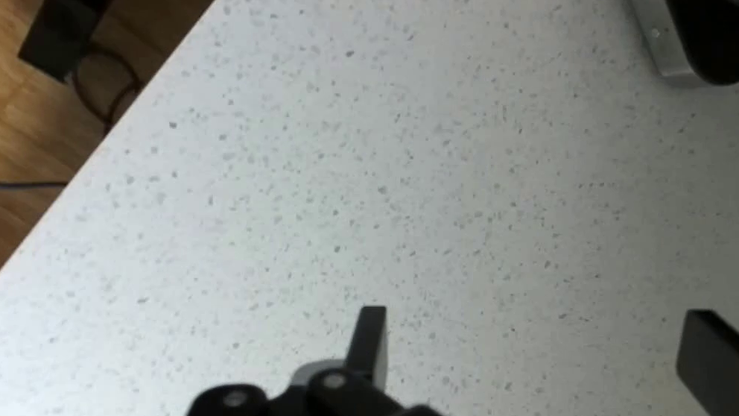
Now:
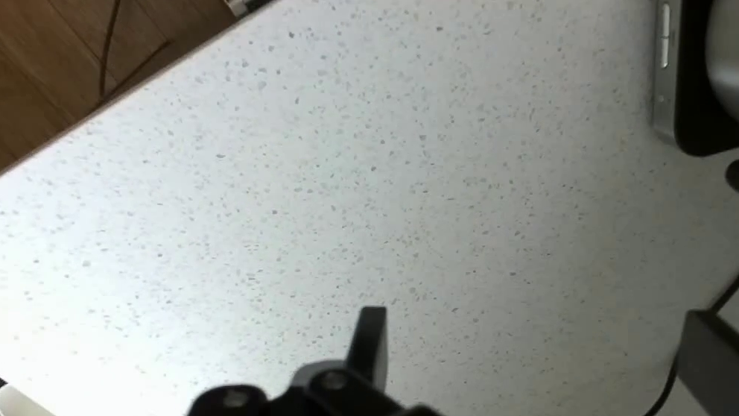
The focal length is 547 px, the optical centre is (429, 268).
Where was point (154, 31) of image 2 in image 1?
hidden
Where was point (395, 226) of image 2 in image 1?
[393, 309]
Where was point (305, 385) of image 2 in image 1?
on the gripper
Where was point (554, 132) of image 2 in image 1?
[541, 125]
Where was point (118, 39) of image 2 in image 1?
hidden
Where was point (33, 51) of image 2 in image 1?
hidden
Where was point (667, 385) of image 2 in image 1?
out of view
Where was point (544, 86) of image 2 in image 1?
[506, 75]
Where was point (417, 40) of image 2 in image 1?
[329, 77]
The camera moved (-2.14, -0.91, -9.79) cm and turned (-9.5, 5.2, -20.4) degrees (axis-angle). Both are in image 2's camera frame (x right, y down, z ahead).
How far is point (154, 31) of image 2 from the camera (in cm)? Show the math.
Match in image 1: hidden, so can't triangulate
Depth ≈ 109.7 cm
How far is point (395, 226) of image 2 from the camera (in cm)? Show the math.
Match in image 1: (393, 309)
Lens distortion: small
With the camera's turn undone = (393, 309) rotated by (9.5, -5.2, 20.4) degrees = (347, 196)
Disparity in x = 347 - 395 = -48 px
Pixels from centre = 347 - 429 = -82 px
Depth = (focal length * move right - pixels from centre * move ahead) / disparity = (547 * (-2.14) - (-82) * (-9.79)) / (-48) = (-1170.58 - 802.78) / (-48) = -1973.36 / (-48) = 41.1 cm
